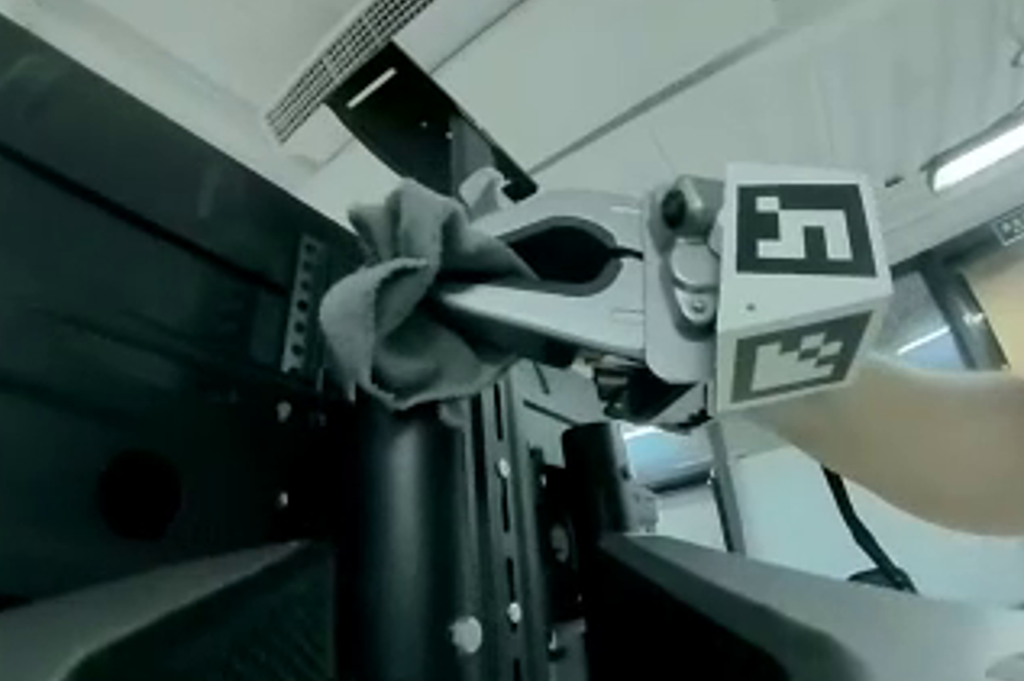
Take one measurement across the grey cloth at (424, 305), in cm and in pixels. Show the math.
Actual size ≈ 8.8 cm
Opposite edges: (393, 404), (457, 204)
Size in the image = sqrt((457 - 393)^2 + (404 - 204)^2) = 210 px
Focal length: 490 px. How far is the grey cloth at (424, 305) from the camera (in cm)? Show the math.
Distance from the camera = focal length * actual size / size in the image = 490 * 8.8 / 210 = 20.5 cm
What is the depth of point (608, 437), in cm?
37.3
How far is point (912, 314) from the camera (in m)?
2.459
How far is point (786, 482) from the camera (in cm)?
258.1
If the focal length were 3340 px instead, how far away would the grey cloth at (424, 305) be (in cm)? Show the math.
Distance from the camera = focal length * actual size / size in the image = 3340 * 8.8 / 210 = 140.0 cm
